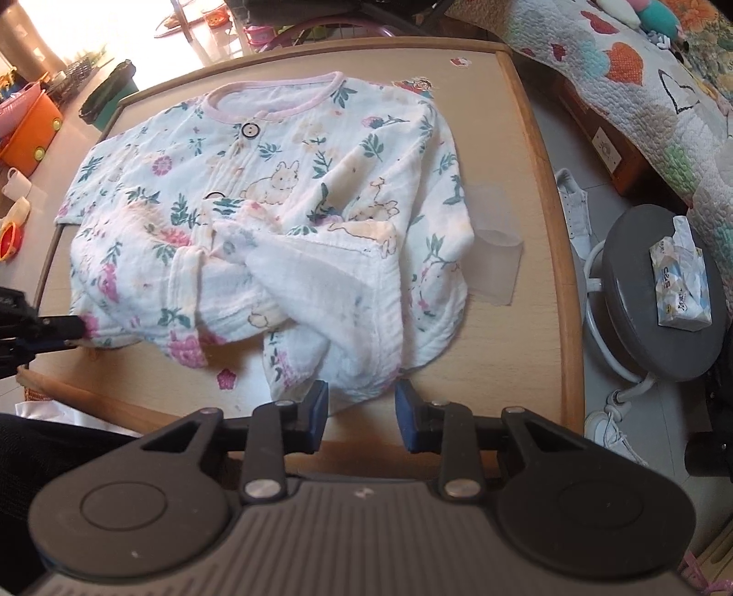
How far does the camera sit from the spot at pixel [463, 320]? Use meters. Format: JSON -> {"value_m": 0.186}
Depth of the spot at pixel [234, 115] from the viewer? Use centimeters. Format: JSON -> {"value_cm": 24.8}
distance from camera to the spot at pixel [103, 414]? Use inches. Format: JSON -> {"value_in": 7.5}
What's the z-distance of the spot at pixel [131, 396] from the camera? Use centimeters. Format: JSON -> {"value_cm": 19.4}
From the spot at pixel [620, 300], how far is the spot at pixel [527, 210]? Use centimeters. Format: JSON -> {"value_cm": 32.2}
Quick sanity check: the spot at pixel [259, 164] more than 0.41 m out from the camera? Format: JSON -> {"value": false}
